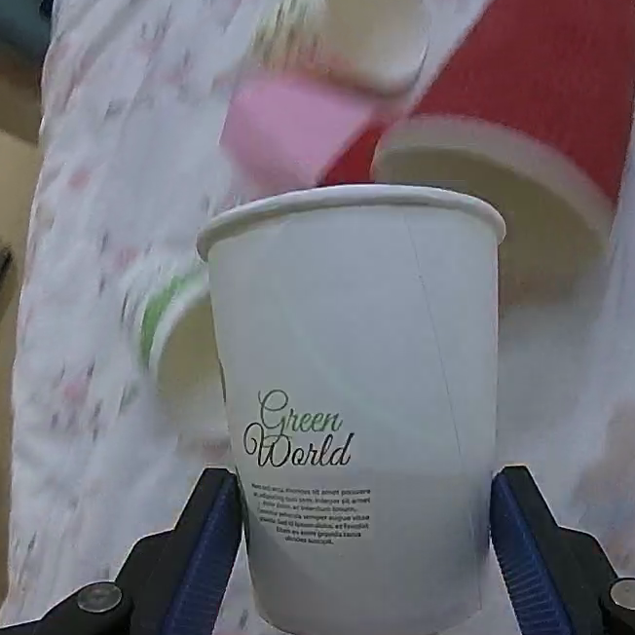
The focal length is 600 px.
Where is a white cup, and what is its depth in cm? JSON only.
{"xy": [355, 402], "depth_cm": 10.0}
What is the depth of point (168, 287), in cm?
24.1
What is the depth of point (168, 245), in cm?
33.7
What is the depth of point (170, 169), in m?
0.350
